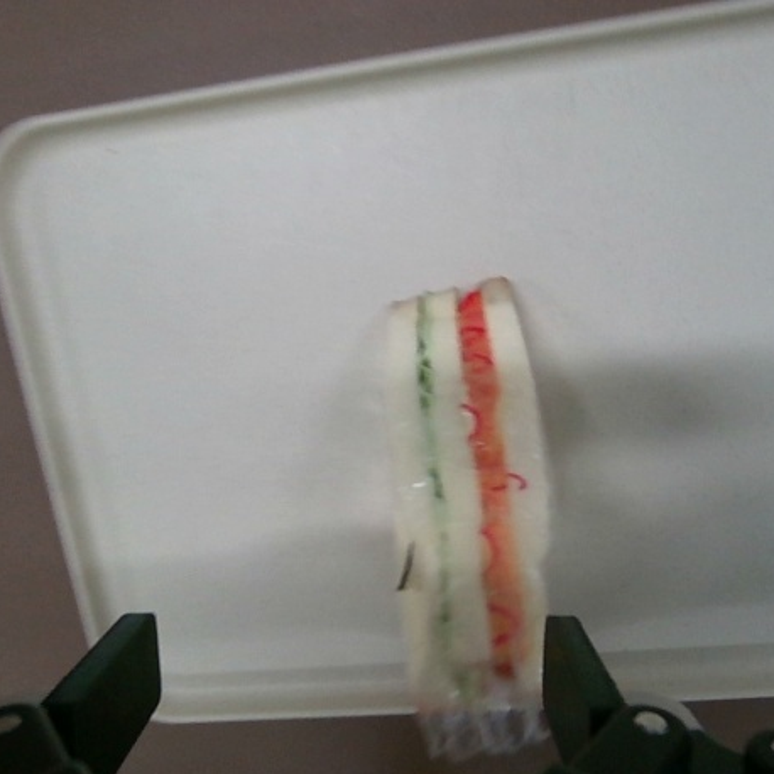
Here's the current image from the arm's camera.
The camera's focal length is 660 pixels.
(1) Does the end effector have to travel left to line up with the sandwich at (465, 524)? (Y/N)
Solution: N
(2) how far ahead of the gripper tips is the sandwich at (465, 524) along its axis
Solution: Approximately 3.4cm.
